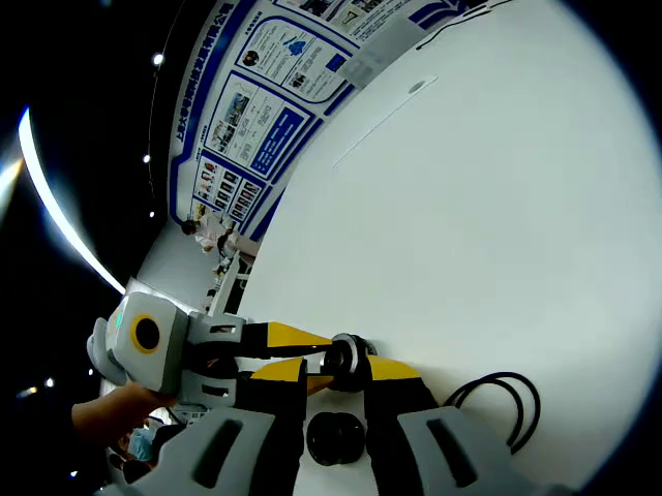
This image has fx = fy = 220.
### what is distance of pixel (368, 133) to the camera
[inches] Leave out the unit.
14.5

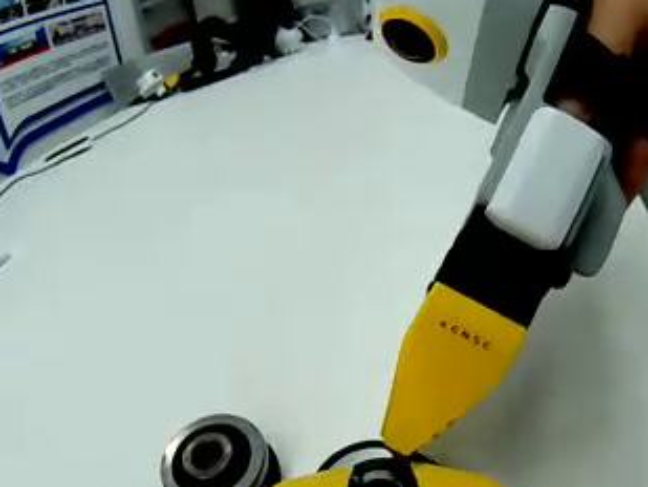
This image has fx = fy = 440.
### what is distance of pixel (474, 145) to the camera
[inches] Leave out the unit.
14.6

